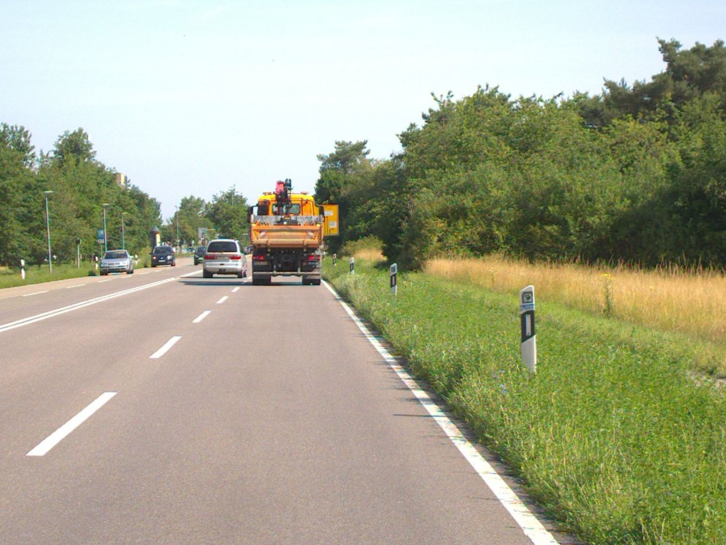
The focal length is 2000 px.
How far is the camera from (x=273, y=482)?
509 inches

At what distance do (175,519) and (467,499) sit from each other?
191 cm

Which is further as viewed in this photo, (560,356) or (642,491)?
(560,356)

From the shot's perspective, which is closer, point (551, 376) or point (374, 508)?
point (374, 508)

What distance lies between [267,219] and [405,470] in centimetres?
5620

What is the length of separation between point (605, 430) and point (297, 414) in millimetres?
4871

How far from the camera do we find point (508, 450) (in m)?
14.8

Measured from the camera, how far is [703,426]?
1416 centimetres

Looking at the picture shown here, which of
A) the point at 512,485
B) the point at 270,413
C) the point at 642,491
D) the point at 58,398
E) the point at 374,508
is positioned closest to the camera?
the point at 642,491

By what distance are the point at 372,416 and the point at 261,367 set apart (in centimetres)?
701

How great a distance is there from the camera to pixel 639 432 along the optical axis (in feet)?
40.4

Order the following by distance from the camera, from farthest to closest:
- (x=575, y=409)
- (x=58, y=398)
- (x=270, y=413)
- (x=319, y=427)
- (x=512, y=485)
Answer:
(x=58, y=398)
(x=270, y=413)
(x=319, y=427)
(x=575, y=409)
(x=512, y=485)

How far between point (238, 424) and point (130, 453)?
2.63 metres

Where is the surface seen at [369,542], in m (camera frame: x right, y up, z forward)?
(0.03, -1.40, 10.42)

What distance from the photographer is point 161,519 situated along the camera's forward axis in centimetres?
1117

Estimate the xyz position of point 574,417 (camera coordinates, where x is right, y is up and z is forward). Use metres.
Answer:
(1.49, -1.01, 14.11)

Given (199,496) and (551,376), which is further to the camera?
(551,376)

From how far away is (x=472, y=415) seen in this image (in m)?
17.6

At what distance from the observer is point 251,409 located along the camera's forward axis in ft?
60.1

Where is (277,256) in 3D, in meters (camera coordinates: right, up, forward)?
(-3.01, 0.56, 70.58)

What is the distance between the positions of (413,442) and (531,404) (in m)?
1.12

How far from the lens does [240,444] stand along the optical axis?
15321 mm

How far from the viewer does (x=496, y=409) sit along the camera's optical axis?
1639 centimetres
